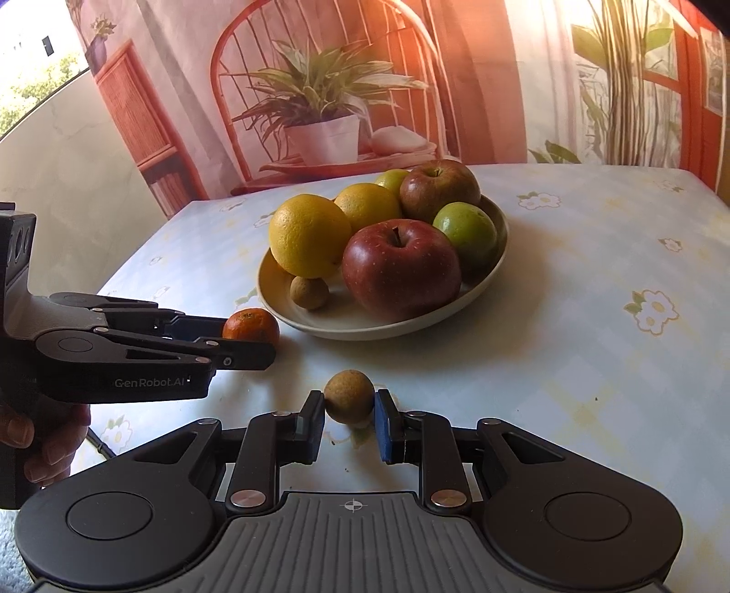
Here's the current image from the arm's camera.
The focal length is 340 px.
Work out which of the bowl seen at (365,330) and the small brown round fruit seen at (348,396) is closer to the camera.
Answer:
The small brown round fruit.
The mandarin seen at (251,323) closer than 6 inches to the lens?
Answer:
No
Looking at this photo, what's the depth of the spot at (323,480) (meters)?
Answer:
It's about 0.158 meters away.
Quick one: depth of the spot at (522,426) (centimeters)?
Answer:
Roughly 14.6 centimeters.
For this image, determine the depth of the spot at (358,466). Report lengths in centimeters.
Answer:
Somewhere near 15.9 centimeters.
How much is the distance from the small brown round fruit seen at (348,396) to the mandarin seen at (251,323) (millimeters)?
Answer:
approx 107 millimeters
